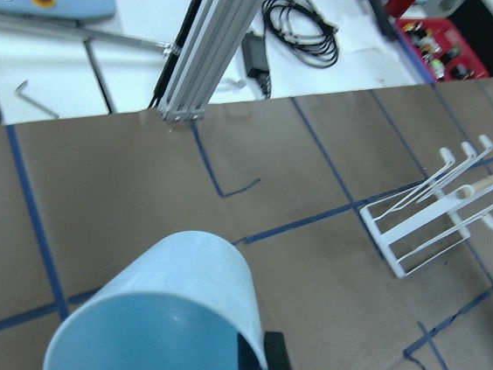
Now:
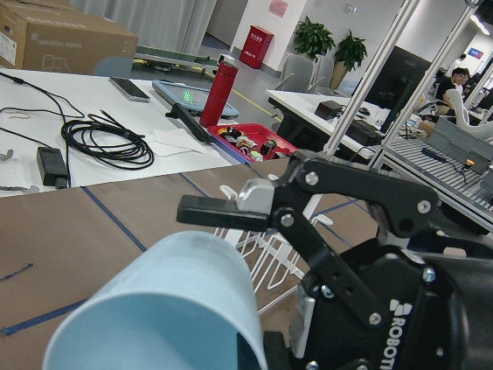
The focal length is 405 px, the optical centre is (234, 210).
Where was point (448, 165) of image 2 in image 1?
out of view
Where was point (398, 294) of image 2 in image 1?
out of view
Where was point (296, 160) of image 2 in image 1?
moved
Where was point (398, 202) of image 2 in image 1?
out of view
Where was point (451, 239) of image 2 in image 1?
out of view
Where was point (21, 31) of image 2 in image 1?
out of view
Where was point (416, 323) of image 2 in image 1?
out of view
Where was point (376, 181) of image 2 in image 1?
moved
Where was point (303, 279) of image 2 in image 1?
moved
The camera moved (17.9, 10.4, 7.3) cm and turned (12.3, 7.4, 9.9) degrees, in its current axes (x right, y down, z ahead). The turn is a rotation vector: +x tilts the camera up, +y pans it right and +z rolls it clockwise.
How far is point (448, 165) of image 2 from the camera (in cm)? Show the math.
Match in image 1: out of view, so can't triangulate
Depth by eye: about 206.0 cm
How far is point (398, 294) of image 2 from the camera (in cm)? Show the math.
Match in image 1: out of view, so can't triangulate
Depth by eye: about 17.4 cm
